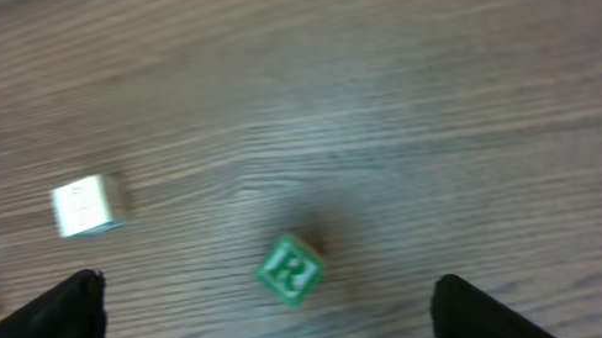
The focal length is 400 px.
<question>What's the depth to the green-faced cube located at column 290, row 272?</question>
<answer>Estimated at 0.217 m.</answer>
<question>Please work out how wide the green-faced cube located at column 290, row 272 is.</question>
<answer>It's about 0.029 m across.</answer>
